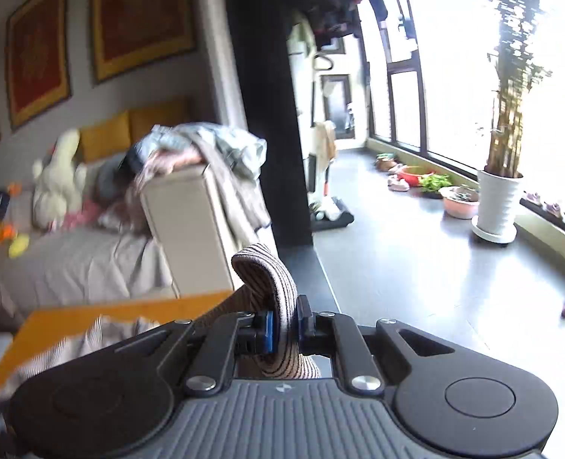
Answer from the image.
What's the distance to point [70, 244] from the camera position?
968 mm.

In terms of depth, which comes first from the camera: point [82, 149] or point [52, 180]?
Point [52, 180].

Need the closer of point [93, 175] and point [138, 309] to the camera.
Point [138, 309].

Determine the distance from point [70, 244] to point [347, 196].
1987 mm.

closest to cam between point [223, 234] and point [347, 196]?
Point [223, 234].

